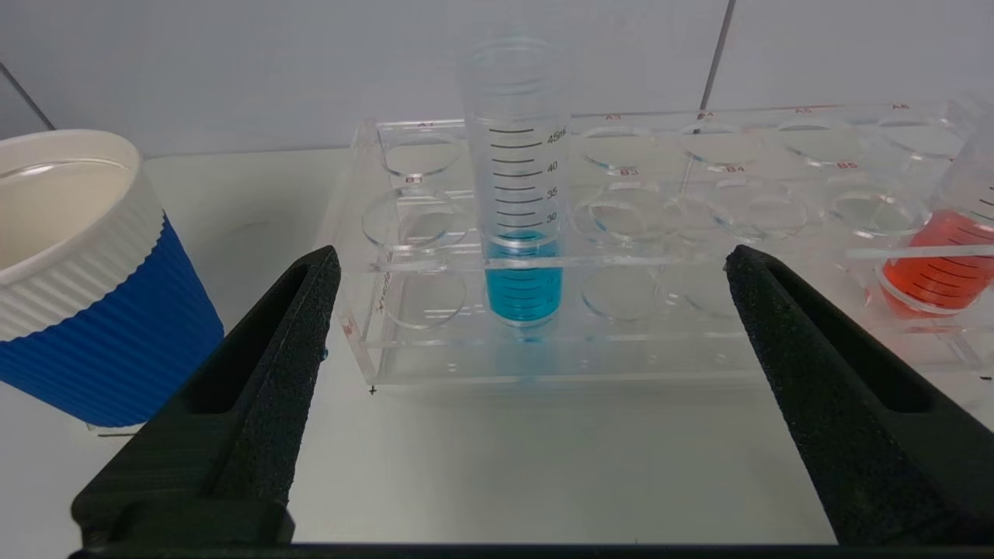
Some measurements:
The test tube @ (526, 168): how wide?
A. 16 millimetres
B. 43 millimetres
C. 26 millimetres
C. 26 millimetres
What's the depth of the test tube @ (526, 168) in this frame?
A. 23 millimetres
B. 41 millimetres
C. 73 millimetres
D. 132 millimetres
D. 132 millimetres
